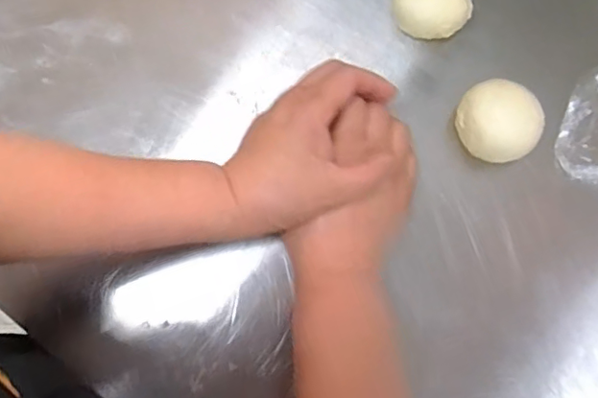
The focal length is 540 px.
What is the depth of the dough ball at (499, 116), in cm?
39.0
